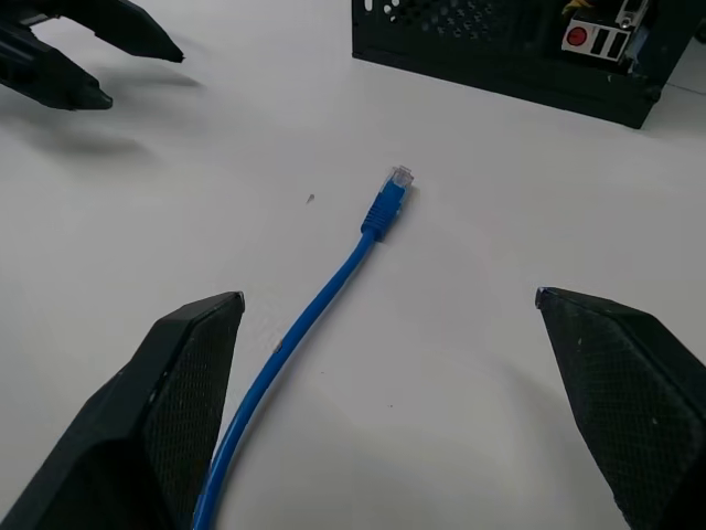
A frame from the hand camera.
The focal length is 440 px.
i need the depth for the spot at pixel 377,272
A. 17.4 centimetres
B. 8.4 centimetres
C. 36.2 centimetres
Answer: A
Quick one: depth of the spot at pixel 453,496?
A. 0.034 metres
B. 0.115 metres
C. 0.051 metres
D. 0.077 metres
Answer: B
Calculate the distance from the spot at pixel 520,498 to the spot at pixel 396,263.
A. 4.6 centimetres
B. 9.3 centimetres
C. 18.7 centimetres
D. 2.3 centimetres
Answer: B
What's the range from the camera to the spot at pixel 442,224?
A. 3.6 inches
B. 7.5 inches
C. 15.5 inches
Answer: B
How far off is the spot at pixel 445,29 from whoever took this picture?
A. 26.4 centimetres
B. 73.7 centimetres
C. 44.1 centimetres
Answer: A
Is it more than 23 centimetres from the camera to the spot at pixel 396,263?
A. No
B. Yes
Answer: A
